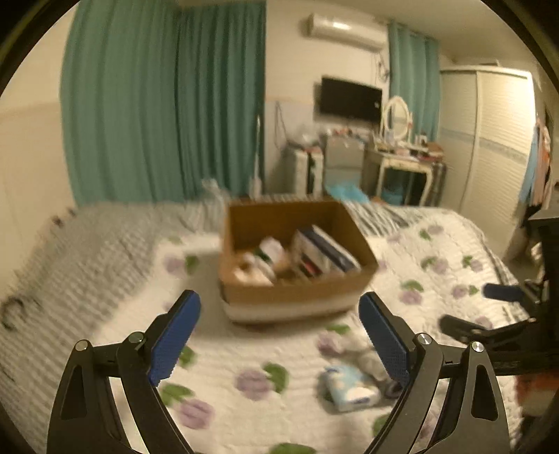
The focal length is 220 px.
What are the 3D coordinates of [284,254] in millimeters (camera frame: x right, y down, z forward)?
(14, 37, 416)

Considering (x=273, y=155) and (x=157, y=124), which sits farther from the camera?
(x=273, y=155)

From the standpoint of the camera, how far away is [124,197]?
3.518 feet

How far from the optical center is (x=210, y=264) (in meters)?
0.406

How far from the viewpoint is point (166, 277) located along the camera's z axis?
1.222 feet

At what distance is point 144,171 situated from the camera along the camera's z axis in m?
1.301

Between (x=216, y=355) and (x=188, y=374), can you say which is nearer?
(x=188, y=374)

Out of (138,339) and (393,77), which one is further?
(393,77)

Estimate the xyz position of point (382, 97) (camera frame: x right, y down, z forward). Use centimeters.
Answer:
(115.2, -151.3, 180.7)

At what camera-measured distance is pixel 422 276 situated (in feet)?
1.175

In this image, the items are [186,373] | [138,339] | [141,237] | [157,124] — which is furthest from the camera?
[157,124]

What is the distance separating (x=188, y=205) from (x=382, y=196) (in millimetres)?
1979

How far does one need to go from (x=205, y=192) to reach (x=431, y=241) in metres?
1.579

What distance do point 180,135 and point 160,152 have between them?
45.2 centimetres

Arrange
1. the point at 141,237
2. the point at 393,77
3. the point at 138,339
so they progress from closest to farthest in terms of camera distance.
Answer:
the point at 138,339 < the point at 141,237 < the point at 393,77

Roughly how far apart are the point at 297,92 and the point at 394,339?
2.298 m

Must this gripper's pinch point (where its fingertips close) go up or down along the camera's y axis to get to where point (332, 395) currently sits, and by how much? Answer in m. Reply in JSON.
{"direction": "down", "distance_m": 0.149}

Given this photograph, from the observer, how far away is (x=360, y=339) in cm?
27.5

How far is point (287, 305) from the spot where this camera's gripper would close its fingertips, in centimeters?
16.7

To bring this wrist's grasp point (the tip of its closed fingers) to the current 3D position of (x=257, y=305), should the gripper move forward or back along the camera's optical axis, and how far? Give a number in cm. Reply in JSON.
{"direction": "forward", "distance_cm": 14.6}

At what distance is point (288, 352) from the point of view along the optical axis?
26.7cm

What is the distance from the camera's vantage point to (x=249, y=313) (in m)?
0.290

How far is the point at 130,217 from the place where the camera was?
1.845ft

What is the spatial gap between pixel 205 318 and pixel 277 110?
83.25 inches

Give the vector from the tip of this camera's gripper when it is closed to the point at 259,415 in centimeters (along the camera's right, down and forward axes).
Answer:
(-2.1, 17.6, 5.7)

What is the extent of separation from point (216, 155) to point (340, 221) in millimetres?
2032

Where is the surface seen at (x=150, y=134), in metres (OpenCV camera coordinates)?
(-0.977, -0.774, 1.330)
